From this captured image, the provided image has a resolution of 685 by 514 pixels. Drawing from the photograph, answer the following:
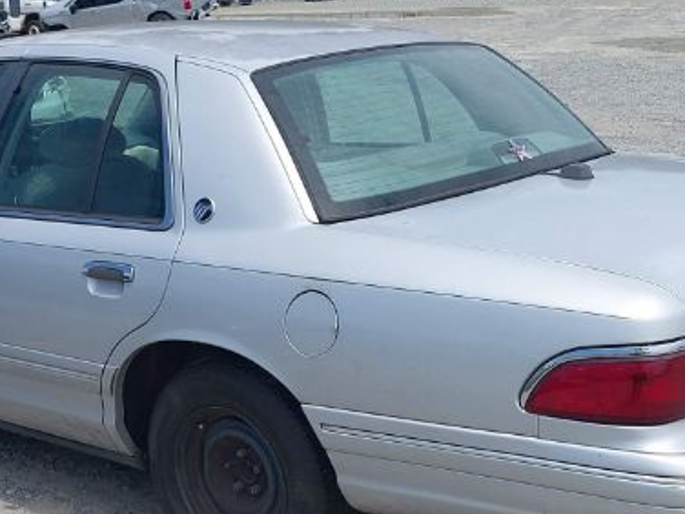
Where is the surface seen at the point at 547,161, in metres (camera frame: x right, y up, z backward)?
(0.69, 0.32, -4.55)

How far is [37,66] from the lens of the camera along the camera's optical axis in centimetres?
472

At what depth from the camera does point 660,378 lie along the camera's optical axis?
321 centimetres

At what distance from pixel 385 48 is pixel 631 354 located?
1.89 meters

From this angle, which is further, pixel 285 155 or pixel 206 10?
pixel 206 10

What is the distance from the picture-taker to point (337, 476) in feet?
12.3

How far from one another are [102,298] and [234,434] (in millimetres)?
610

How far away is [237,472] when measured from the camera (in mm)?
4083

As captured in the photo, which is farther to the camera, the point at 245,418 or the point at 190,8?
the point at 190,8

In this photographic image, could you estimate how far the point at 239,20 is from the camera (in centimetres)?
548

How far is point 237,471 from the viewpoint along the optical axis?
4.08m

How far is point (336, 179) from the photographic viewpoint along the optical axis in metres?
4.00

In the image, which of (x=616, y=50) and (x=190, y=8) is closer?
(x=616, y=50)

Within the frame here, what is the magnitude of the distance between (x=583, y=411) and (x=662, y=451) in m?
0.21

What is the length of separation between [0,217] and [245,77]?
1.04 m

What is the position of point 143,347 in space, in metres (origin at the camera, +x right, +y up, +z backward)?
(-0.61, -0.28, -4.11)

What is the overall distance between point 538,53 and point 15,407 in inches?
896

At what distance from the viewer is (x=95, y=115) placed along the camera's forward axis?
450cm

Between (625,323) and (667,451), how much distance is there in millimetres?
325

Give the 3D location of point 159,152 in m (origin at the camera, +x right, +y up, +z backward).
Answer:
(-0.57, 0.32, -4.23)

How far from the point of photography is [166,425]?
4154 mm

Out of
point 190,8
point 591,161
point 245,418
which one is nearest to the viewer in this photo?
point 245,418

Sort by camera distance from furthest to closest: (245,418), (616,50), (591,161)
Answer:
(616,50) → (591,161) → (245,418)
